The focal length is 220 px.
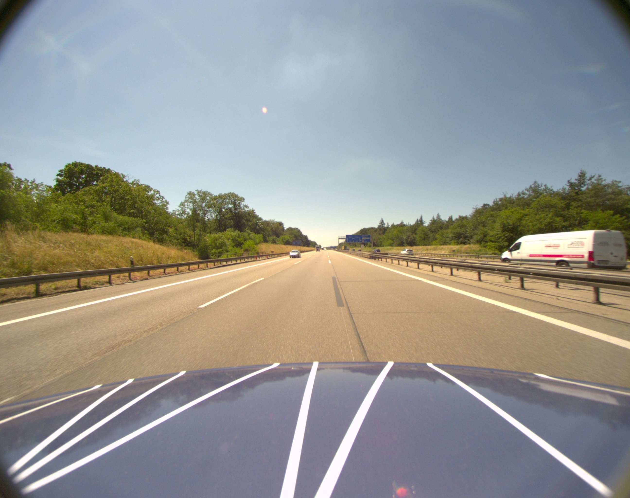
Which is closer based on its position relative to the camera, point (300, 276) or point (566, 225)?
point (300, 276)

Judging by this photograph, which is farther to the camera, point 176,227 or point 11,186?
point 176,227

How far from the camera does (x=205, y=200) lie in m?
41.6

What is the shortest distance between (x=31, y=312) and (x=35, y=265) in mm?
5798

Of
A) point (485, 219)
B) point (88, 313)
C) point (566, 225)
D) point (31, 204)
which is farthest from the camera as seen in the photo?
point (485, 219)

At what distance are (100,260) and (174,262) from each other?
551 cm

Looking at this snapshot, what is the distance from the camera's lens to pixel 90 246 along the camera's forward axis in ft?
46.1

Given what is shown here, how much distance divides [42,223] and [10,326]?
13.4 metres

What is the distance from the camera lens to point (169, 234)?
1161 inches

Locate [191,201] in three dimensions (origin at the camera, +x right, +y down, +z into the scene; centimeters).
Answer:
(-2279, -917, 4056)

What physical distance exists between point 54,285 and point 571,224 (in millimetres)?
72892

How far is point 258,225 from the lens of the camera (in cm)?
7306

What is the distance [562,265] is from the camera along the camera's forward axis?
14180mm

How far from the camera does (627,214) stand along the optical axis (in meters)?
36.7

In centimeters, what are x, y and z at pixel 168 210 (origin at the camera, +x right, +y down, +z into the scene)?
(-1946, -542, 2914)

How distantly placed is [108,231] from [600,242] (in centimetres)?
3350

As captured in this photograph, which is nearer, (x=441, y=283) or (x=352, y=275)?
(x=441, y=283)

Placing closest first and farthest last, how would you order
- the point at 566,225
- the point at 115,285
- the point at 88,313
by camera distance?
the point at 88,313, the point at 115,285, the point at 566,225

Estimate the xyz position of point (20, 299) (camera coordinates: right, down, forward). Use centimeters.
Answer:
(-1036, 169, 774)

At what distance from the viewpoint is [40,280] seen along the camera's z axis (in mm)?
8234

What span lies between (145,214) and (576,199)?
2764 inches

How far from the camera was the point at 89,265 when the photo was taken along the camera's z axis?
1248cm

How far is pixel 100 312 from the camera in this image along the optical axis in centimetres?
628
